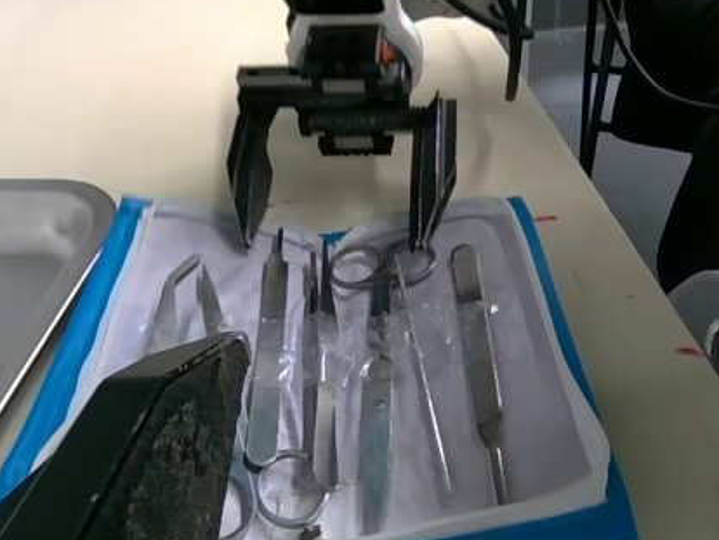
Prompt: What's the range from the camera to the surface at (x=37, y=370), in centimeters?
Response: 26.0 cm

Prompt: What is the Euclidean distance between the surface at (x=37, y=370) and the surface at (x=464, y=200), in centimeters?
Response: 19.1 cm

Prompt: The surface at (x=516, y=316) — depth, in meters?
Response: 0.261 m

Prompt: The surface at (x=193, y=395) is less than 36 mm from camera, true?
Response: no

